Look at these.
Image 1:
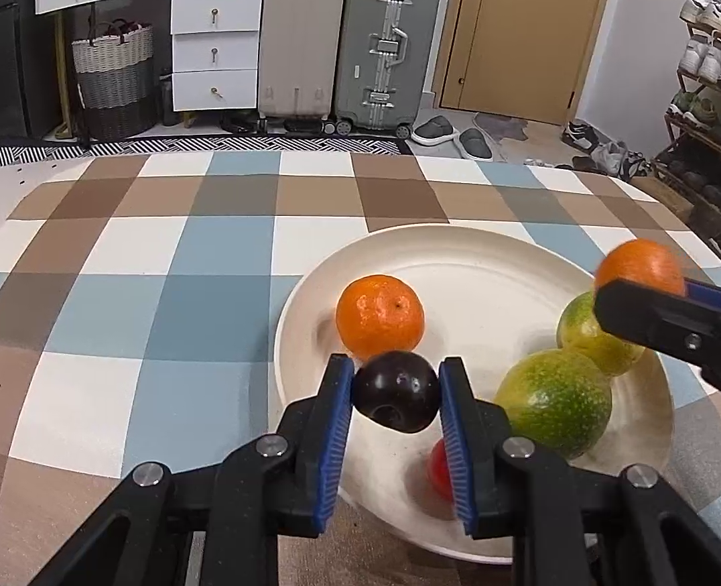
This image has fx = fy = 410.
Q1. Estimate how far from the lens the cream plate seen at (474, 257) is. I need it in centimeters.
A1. Around 29.8 centimeters.

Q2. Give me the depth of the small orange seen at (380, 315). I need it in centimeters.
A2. 21.3 centimeters from the camera.

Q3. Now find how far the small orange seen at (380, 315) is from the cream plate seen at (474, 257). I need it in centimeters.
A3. About 11.9 centimeters, straight-line.

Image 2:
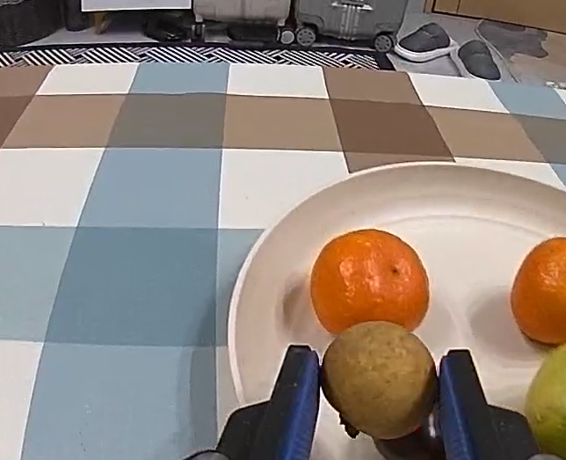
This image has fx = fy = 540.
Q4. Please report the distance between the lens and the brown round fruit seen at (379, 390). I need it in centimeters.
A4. 12.2 centimeters from the camera.

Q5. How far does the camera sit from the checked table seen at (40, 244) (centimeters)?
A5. About 26.3 centimeters.

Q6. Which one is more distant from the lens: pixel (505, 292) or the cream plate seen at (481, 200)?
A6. The cream plate seen at (481, 200).

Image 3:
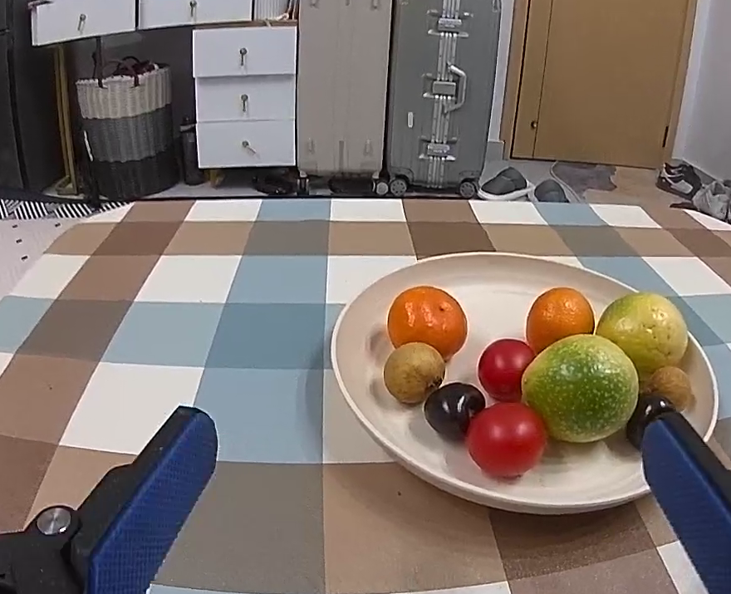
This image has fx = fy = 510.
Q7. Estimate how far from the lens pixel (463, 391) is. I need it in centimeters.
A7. The camera is 25.8 centimeters from pixel (463, 391).

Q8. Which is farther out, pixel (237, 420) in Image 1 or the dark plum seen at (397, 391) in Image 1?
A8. pixel (237, 420) in Image 1

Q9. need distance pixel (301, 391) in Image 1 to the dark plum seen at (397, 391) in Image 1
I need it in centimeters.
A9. Roughly 9.3 centimeters.

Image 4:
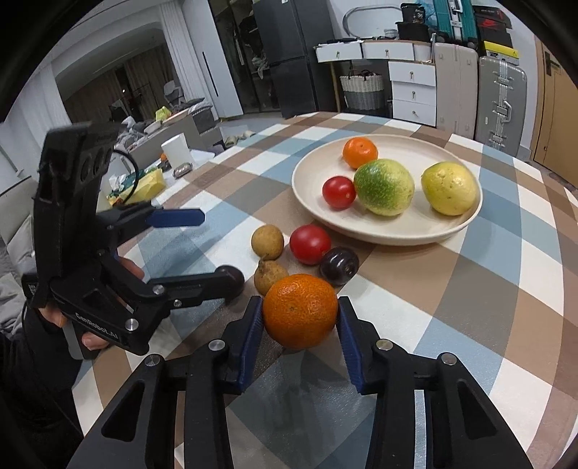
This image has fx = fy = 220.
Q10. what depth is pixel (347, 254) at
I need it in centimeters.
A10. Its depth is about 16.2 centimeters.

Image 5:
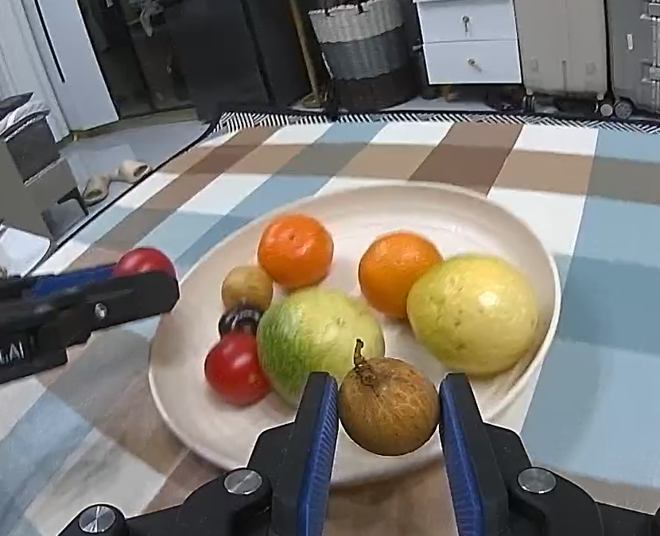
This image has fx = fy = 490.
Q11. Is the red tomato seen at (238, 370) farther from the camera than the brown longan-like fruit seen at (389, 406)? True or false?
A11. true

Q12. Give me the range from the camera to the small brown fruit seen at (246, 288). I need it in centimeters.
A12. That's 27.4 centimeters.

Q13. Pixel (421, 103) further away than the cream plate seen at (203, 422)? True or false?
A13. true

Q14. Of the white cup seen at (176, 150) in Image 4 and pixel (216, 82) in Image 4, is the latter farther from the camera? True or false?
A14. true

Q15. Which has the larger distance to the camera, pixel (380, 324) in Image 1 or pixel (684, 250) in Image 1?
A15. I'd go with pixel (684, 250) in Image 1.

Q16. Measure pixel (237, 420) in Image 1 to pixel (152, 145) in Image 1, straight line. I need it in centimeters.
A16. They're about 175.6 centimeters apart.

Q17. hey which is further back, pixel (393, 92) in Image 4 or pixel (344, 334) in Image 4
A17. Pixel (393, 92) in Image 4.

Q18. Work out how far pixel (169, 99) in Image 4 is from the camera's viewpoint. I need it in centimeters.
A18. The depth is 316.0 centimeters.

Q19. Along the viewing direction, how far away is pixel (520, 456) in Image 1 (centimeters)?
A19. It's 7.2 centimeters away.

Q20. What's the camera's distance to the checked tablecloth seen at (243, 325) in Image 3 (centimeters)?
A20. The depth is 35.9 centimeters.

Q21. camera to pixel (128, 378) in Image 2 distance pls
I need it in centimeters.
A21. The depth is 20.9 centimeters.

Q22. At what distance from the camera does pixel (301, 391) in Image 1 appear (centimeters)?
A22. That's 19.8 centimeters.

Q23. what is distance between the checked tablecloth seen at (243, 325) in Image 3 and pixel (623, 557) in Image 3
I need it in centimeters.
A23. 28.1 centimeters or so.

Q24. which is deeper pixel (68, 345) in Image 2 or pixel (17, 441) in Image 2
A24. pixel (68, 345) in Image 2

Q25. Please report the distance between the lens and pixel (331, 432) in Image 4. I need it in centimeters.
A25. Pixel (331, 432) in Image 4 sits about 10.0 centimeters away.

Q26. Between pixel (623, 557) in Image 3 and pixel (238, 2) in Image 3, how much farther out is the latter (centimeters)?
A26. Around 138.7 centimeters, I think.

